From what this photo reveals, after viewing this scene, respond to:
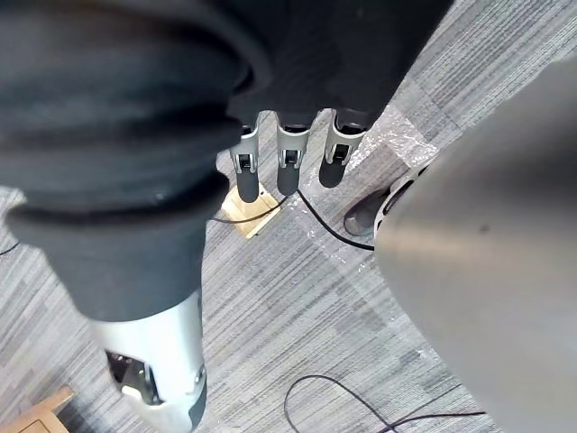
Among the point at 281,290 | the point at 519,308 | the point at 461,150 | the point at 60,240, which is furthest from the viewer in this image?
the point at 281,290

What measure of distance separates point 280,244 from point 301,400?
394 millimetres

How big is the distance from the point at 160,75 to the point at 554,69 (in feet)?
0.43

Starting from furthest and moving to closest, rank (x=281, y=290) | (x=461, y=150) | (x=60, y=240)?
1. (x=281, y=290)
2. (x=461, y=150)
3. (x=60, y=240)

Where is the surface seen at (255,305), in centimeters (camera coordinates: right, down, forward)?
(-6.1, 19.6, 67.8)

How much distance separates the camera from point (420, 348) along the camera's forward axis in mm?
612

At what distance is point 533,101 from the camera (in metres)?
0.09

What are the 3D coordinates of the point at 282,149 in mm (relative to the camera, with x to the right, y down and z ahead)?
(1, -43, 155)

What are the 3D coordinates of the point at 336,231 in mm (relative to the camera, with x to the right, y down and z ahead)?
(129, 12, 628)

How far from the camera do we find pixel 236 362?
699 millimetres

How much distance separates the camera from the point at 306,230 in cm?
64.0

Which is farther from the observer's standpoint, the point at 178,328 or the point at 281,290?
the point at 281,290

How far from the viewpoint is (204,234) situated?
6.7 cm

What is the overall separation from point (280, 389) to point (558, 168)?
74.8cm

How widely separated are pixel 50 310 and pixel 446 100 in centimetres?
115.6

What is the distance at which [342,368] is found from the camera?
650mm

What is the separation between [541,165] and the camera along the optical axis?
2.82 inches

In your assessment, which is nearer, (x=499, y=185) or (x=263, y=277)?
(x=499, y=185)

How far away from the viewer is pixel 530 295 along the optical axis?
2.72 inches

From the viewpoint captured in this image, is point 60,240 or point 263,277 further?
point 263,277

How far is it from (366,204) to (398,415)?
493mm

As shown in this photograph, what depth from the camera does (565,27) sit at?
1.602 ft

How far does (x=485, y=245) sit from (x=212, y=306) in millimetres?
689
